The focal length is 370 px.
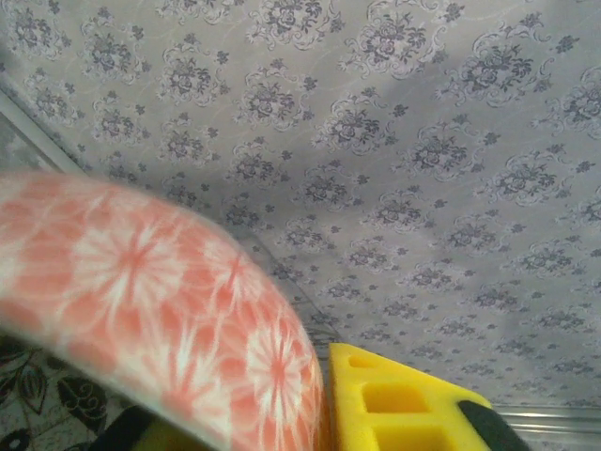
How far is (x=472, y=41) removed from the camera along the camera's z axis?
0.286 meters

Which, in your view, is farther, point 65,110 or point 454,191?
point 65,110

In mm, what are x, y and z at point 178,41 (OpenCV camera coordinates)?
(-120, -175, 347)

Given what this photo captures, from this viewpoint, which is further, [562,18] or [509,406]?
[509,406]

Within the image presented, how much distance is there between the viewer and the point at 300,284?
1.830ft

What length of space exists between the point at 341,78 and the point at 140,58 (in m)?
0.206

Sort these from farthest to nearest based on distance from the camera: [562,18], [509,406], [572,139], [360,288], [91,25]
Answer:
[509,406] → [360,288] → [91,25] → [572,139] → [562,18]

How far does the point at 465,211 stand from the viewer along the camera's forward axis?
0.395 metres

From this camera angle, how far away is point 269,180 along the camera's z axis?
436 mm

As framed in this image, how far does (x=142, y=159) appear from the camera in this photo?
46.5cm

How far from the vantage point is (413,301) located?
0.518 metres

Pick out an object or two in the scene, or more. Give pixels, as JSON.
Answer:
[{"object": "pink bowl", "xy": [141, 282]}]

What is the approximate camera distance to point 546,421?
2.003ft

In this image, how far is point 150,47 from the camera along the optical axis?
0.358 m

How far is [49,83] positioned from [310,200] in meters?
0.330

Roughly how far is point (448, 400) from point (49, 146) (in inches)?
21.87

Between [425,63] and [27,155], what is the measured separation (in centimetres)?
45.6

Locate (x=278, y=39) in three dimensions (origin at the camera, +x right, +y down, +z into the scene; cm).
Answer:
(-2.3, -16.4, 32.3)
